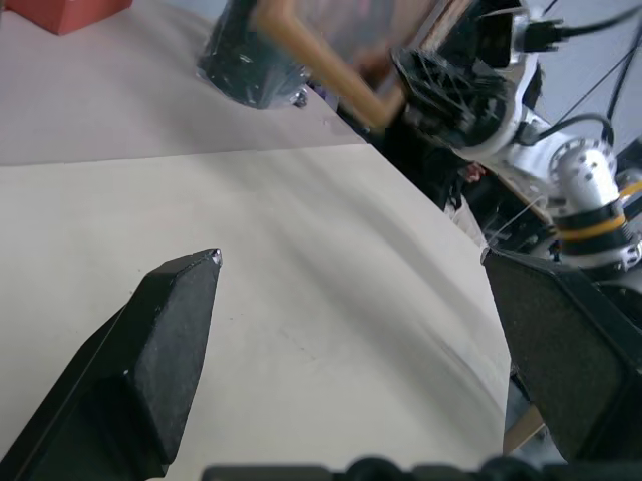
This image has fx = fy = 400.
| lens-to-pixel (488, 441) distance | 32 cm |
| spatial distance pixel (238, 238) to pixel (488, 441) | 27 cm |
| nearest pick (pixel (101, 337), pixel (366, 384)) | Pixel (101, 337) |
